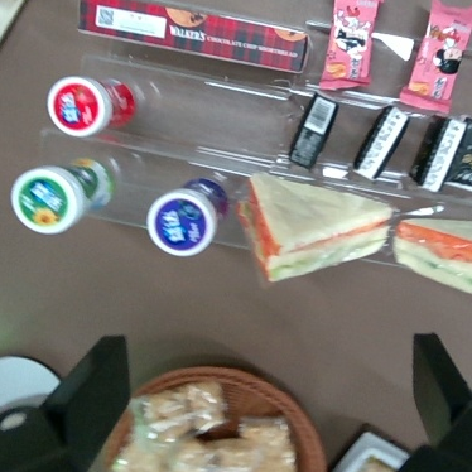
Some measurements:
If the photo is flipped horizontally, on which side of the sandwich at (304, 227) would the pink snack pack at (430, 86) appear: right or left? -> left
Going by the picture, should the pink snack pack at (430, 86) be shifted left or right to make it more off-centre? -> right
